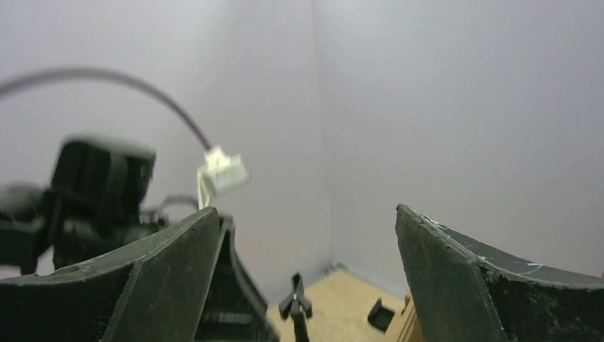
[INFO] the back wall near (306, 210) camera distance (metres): 0.926
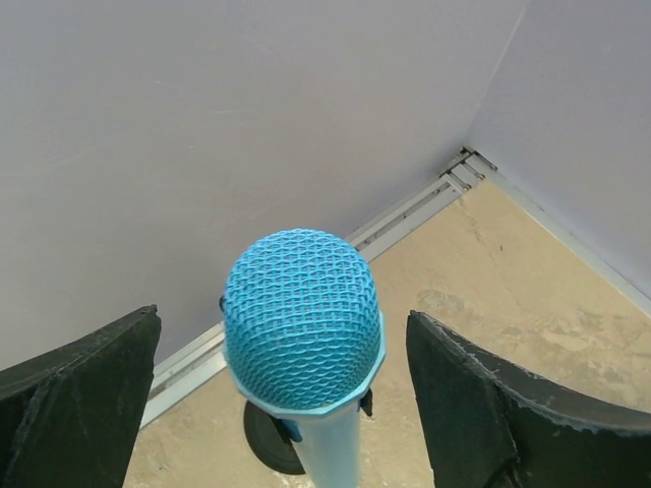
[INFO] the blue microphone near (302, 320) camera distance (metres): 0.106
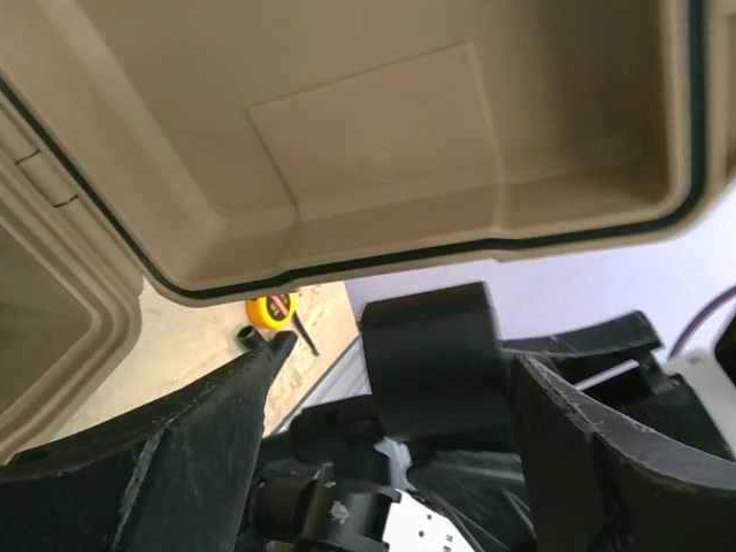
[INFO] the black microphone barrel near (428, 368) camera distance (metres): 0.152
